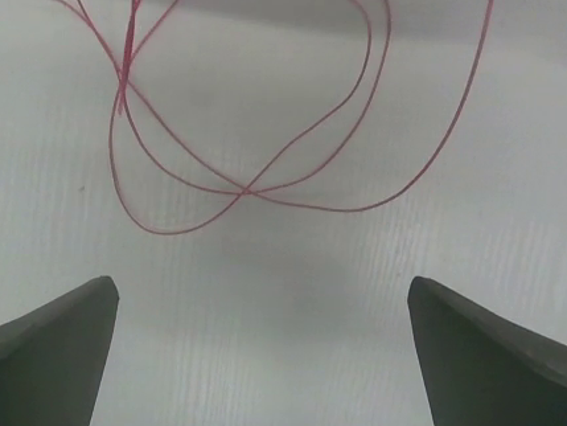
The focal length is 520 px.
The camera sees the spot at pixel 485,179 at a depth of 257 millimetres.
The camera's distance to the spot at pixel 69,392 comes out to 114 millimetres.
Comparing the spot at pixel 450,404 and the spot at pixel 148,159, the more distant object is the spot at pixel 148,159.
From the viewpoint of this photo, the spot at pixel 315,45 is 255 millimetres away.
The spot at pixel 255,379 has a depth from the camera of 262 millimetres.
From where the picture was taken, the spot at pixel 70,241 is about 260 millimetres away.
